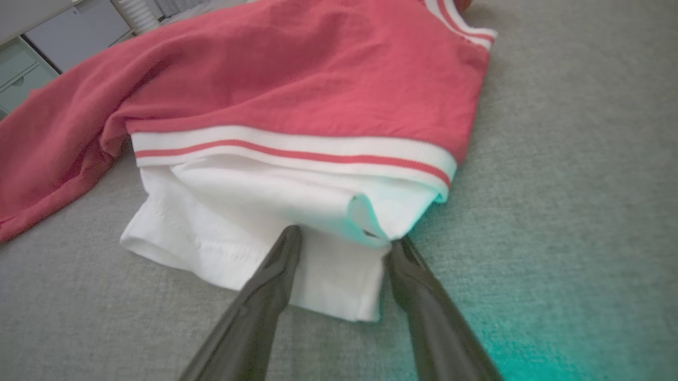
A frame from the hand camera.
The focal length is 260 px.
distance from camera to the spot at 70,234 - 15.2 centimetres
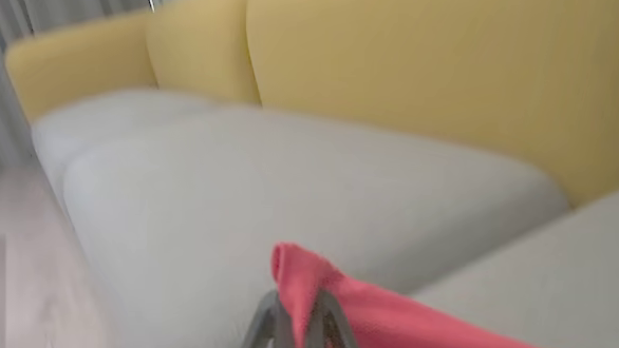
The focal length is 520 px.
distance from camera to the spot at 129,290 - 62.4 centimetres
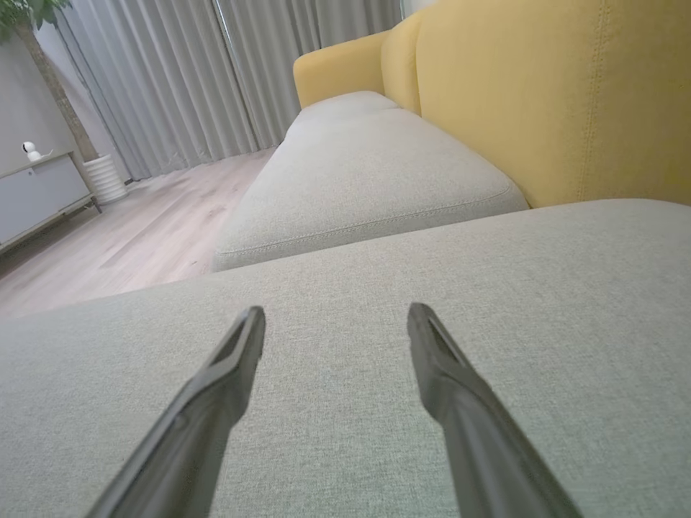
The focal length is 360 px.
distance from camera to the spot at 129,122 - 342.3 centimetres
